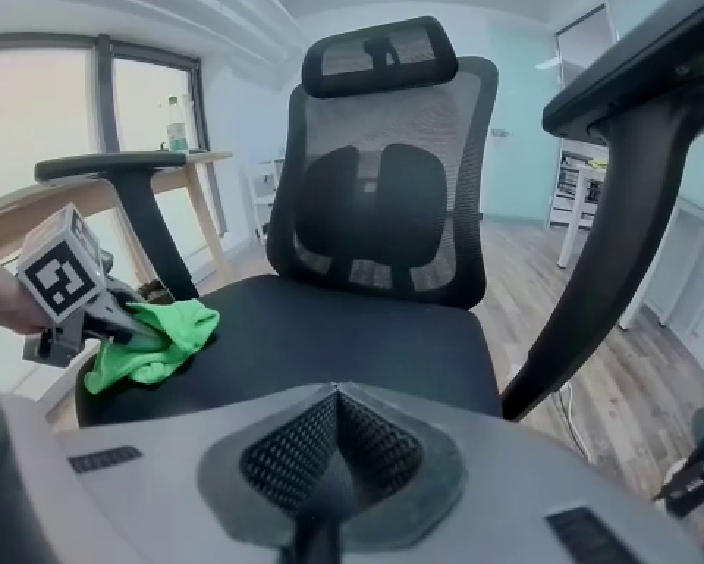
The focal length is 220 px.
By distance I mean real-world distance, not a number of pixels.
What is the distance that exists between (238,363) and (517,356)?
964mm

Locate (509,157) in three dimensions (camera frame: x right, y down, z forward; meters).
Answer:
(1.920, -1.464, 2.106)

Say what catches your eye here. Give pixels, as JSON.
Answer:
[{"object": "window", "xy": [2, 99]}, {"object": "wooden desk", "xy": [62, 193]}]

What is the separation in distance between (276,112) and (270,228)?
2700 mm

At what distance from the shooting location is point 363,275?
1.580 ft

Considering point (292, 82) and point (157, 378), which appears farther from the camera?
point (292, 82)

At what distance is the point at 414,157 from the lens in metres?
0.379

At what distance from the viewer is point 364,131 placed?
41.8 centimetres

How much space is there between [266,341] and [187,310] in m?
0.113

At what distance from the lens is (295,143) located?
18.86 inches

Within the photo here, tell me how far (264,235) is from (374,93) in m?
2.116

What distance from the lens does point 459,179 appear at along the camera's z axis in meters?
0.345

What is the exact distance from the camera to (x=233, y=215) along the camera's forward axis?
2.037m

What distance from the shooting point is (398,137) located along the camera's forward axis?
1.284 feet

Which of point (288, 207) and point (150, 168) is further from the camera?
point (288, 207)

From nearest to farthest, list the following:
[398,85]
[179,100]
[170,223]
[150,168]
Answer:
[150,168], [398,85], [179,100], [170,223]

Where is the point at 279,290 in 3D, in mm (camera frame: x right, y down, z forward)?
(-144, 17, 422)

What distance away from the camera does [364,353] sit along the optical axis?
0.261 meters
